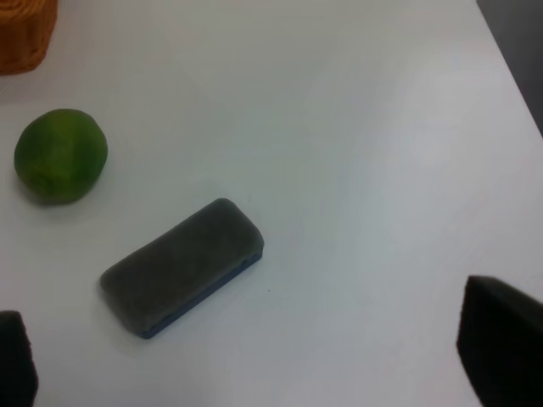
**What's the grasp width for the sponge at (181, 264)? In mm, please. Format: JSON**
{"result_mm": 47}

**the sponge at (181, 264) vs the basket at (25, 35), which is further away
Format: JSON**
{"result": "basket"}

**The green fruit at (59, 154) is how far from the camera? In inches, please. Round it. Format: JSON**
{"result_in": 12}

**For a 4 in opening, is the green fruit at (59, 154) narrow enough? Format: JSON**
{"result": true}

